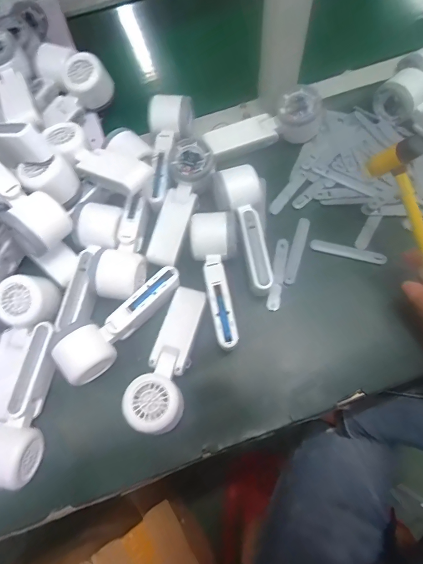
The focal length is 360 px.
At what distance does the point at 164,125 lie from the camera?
0.491 m

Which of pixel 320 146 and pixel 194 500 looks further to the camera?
pixel 194 500

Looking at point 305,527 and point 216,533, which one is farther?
point 216,533

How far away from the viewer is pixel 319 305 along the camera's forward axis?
1.469 ft

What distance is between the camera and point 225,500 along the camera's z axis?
0.893m

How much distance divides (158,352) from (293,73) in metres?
0.384

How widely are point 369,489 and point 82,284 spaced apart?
1.635 ft

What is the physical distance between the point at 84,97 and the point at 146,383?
394 millimetres

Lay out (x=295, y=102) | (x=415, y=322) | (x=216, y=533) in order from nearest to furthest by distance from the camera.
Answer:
(x=415, y=322), (x=295, y=102), (x=216, y=533)

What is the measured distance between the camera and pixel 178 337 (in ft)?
1.340

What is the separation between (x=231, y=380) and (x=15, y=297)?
0.265m

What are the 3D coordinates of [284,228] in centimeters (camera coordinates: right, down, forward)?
(9.6, -7.1, 48.0)

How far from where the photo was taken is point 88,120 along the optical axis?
1.732ft

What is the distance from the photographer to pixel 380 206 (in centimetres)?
48.1

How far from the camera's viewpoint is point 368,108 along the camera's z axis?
1.720ft

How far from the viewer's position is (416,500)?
1004 mm

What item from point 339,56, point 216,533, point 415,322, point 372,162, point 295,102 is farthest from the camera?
point 339,56

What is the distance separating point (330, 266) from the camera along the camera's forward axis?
46.3 cm

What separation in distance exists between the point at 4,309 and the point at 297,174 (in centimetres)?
40.5

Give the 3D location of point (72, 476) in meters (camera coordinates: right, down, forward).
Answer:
(-0.172, 0.241, 0.450)

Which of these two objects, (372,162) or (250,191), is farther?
(250,191)

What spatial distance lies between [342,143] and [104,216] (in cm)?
34.1

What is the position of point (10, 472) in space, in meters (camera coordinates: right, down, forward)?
(-0.199, 0.188, 0.359)
